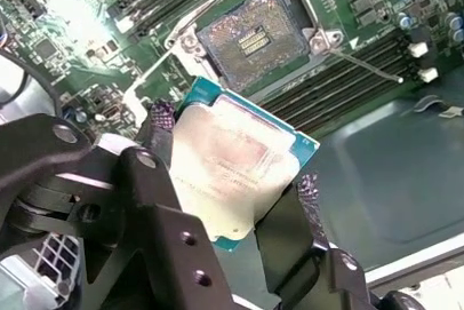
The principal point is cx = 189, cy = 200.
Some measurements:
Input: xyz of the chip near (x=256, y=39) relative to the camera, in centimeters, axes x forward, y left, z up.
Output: [29.9, -4.4, 10.6]
